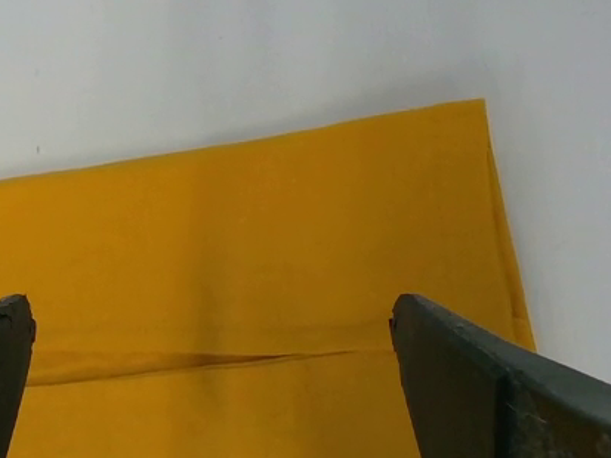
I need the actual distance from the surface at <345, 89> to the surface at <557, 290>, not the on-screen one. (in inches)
5.3
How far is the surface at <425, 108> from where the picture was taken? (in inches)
12.4
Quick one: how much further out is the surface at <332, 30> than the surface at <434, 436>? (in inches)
8.1
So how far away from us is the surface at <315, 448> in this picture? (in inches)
11.0
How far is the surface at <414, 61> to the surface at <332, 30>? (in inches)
1.8
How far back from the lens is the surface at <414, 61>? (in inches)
12.7
